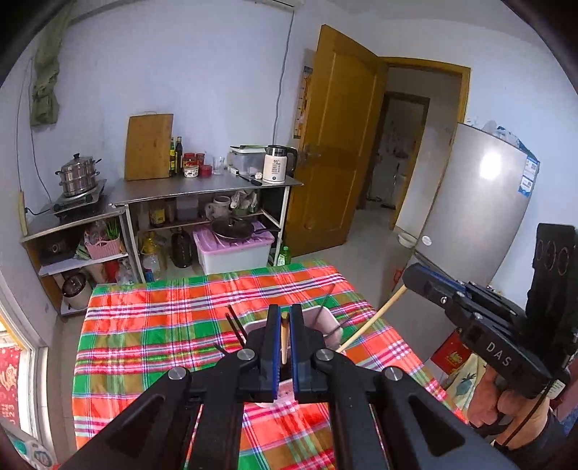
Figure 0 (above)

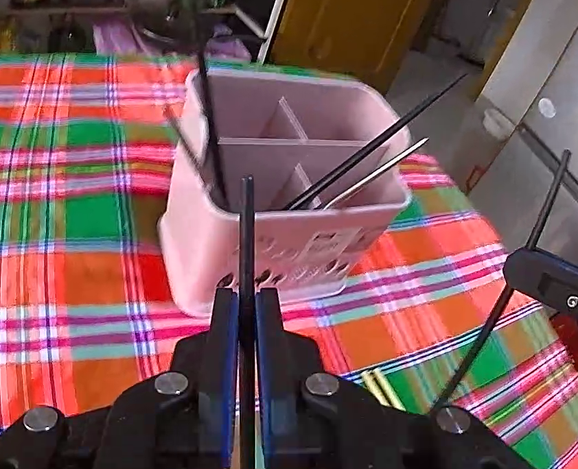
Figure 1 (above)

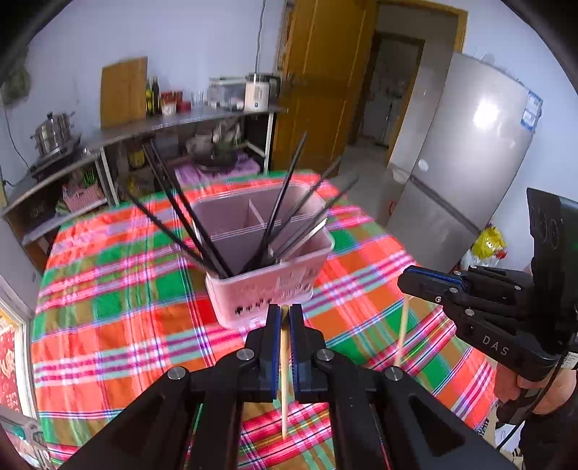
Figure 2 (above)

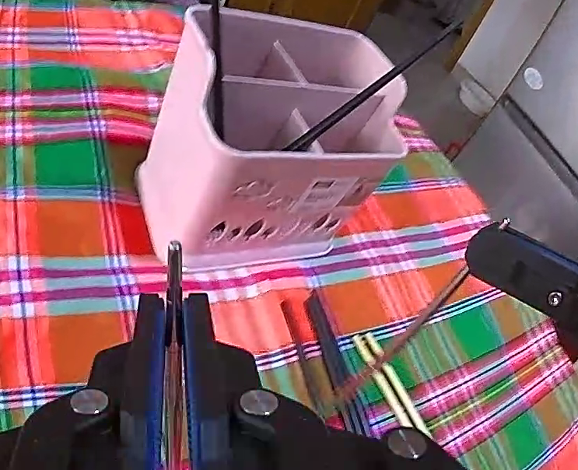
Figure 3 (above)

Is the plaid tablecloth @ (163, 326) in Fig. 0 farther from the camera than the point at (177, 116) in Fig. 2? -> no
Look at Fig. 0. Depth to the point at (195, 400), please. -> 2.4 inches
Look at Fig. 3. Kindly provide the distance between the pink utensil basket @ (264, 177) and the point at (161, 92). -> 7.5 inches
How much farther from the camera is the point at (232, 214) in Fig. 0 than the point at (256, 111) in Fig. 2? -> 21.1 inches
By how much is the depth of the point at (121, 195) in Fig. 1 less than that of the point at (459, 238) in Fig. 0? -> 21.4 inches
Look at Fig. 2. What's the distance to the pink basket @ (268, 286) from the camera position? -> 9.8 inches
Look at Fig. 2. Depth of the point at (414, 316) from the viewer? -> 12.5 inches
